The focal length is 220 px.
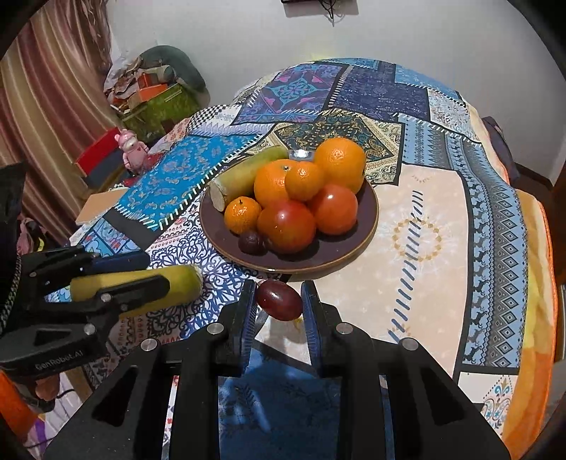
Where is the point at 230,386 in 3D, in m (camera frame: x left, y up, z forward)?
(0.033, -0.108, 0.126)

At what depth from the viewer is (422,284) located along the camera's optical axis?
15.6 cm

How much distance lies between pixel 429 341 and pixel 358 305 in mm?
70

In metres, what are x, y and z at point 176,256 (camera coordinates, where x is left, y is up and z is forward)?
(0.107, -0.023, 0.216)

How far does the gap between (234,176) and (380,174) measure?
0.627ft

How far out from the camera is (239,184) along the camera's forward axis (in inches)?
8.69

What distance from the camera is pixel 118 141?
2.367 feet

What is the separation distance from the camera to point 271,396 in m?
0.120

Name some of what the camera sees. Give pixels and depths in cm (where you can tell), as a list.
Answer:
- small dark red fruit [279, 300]: 10.8 cm
- curtain [41, 88]
- patchwork cloth [442, 198]: 19.6 cm
- pink toy [132, 147]: 76.1 cm

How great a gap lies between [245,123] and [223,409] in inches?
18.70

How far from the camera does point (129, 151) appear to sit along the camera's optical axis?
0.764m

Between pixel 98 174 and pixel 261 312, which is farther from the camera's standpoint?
pixel 98 174

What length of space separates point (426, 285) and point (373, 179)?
161 mm

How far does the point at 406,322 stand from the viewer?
0.140 m

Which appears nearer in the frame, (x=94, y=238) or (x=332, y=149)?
(x=332, y=149)

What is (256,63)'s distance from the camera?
1.097m

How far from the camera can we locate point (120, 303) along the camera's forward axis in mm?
101

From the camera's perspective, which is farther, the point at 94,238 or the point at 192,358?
the point at 94,238
